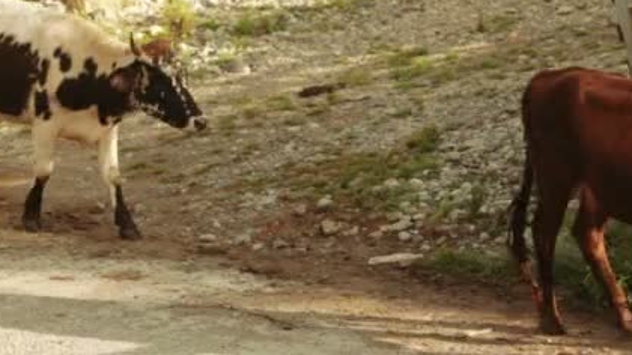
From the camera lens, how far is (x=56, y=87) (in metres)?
10.4

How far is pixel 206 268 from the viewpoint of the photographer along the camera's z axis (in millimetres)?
9472

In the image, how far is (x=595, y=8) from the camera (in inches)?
613

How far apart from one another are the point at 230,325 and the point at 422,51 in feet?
23.6

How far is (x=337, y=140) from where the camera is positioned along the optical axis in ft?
39.7

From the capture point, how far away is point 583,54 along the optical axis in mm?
13341

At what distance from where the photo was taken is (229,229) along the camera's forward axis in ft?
34.2

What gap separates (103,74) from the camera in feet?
33.9

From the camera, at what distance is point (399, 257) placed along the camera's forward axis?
31.0 feet

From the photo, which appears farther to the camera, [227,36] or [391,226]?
[227,36]

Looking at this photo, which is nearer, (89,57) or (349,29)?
(89,57)

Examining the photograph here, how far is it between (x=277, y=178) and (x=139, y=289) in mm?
2634

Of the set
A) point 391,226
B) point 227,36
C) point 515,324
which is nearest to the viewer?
point 515,324

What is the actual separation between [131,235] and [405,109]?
11.0 ft

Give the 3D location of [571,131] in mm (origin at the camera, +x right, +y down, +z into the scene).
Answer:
(1332, -239, 7827)

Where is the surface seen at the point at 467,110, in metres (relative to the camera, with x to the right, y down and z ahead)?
(1.23, -0.54, 12.18)

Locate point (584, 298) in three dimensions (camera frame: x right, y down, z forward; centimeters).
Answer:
(153, 69, 855)

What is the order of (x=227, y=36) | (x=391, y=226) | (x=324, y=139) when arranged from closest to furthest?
(x=391, y=226), (x=324, y=139), (x=227, y=36)

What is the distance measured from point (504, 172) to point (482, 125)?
123 centimetres

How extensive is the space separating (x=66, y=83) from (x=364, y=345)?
3.51m

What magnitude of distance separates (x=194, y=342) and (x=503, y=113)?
4.57 metres

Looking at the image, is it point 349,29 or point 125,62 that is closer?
point 125,62

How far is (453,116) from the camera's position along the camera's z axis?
477 inches
